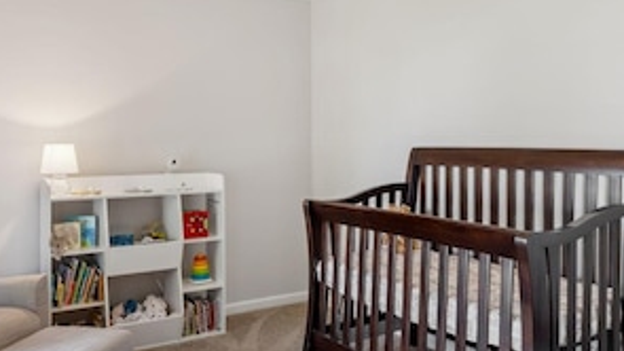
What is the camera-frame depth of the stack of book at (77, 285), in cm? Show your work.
Edges: (51, 282), (103, 282)
Actual span across the line of sight ~ 30.9 cm
Span in pixels = 103 - 51 = 52 px
Focal length ~ 600 px
Distance from the camera = focal length * actual span / span in pixels = 600 * 30.9 / 52 = 356.5 cm
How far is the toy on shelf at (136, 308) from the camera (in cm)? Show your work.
Edges: (110, 314), (169, 305)
Actual span across the line of sight ~ 37.4 cm
Span in pixels = sqrt((169 - 110)**2 + (314 - 305)**2) = 60 px
Distance from the camera = focal length * actual span / span in pixels = 600 * 37.4 / 60 = 374.0 cm
